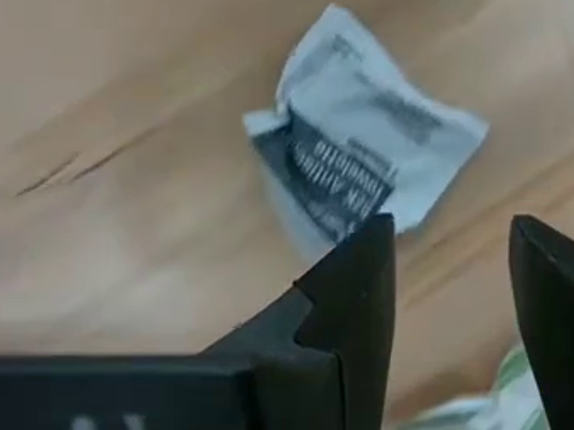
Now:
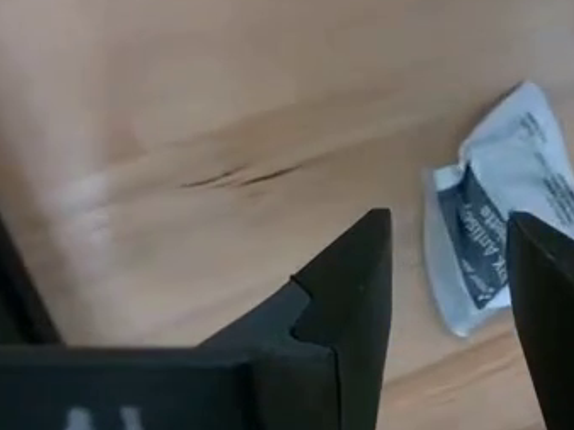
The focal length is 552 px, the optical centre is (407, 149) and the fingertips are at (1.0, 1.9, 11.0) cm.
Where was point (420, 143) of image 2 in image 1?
[234, 96]
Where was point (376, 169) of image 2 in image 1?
[199, 132]
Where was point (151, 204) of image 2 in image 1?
out of view
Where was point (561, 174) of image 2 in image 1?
[391, 89]
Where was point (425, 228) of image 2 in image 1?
[263, 183]
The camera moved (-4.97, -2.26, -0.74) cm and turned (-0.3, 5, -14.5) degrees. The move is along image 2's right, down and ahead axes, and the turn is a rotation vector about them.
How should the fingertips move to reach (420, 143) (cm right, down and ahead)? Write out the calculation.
In image 1: (234, 96)
Lens distortion: small
With the camera's turn undone = (234, 96) rotated by (0.3, -5, 14.5) degrees = (200, 42)
Shift in x = 200 − 420 = -220 px
Pixels from centre = 200 − 407 = -207 px
Depth = (focal length × move right − pixels from centre × move ahead) / shift = (552 × (-4.97) − (-207) × (-0.74)) / (-220) = (-2743.44 − 153.18) / (-220) = -2896.62 / (-220) = 13.2 cm
Right of the camera = (x − centre x) × depth / focal length = (420 − 407) × 13.2 / 552 = 0.3 cm
Down from the camera = (y − centre y) × depth / focal length = (143 − 149) × 13.2 / 552 = -0.1 cm
Offset = (right, down, depth) − fingertips = (0.3, -0.1, 13.2) − (1.0, 1.9, 11.0) = (-0.7, -2.0, 2.2) cm
If I closed now, would that point be between the fingertips? no
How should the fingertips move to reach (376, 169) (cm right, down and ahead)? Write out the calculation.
In image 1: (199, 132)
Lens distortion: small
With the camera's turn undone = (199, 132) rotated by (0.3, -5, 14.5) degrees = (154, 69)
Shift in x = 154 − 376 = -222 px
Pixels from centre = 154 − 407 = -253 px
Depth = (focal length × move right − pixels from centre × move ahead) / shift = (552 × (-4.97) − (-253) × (-0.74)) / (-222) = (-2743.44 − 187.22) / (-222) = -2930.66 / (-222) = 13.2 cm
Right of the camera = (x − centre x) × depth / focal length = (376 − 407) × 13.2 / 552 = -0.7 cm
Down from the camera = (y − centre y) × depth / focal length = (169 − 149) × 13.2 / 552 = 0.5 cm
Offset = (right, down, depth) − fingertips = (-0.7, 0.5, 13.2) − (1.0, 1.9, 11.0) = (-1.7, -1.4, 2.2) cm
If I closed now, would that point be between the fingertips? no
